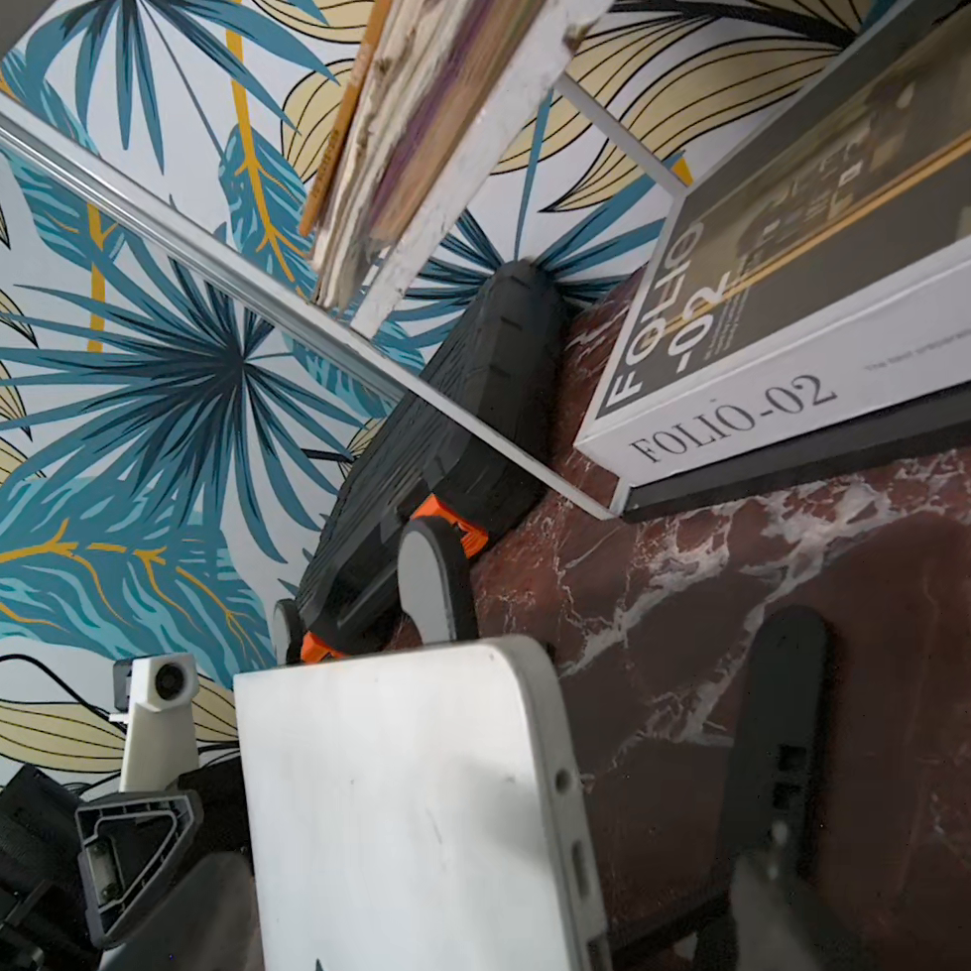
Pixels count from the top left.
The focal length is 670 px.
Q: How far would the fingers have to move in a straight line to touch the laptop?
A: 2.2in.
